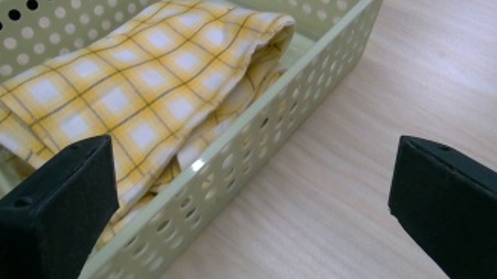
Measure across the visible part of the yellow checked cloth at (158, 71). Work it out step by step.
Real size ≈ 17.5 cm
Endpoints: (36, 167), (241, 7)
Apparent size = √((241 - 36)² + (167 - 7)²) = 260 px
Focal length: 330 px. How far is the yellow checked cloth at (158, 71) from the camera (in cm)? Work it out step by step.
Depth = focal length × real size / apparent size = 330 × 17.5 / 260 = 22.2 cm
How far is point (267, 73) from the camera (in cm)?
23.0
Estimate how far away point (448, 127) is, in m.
0.229
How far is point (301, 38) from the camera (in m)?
0.292
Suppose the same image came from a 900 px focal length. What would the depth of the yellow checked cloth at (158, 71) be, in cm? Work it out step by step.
Depth = focal length × real size / apparent size = 900 × 17.5 / 260 = 60.6 cm
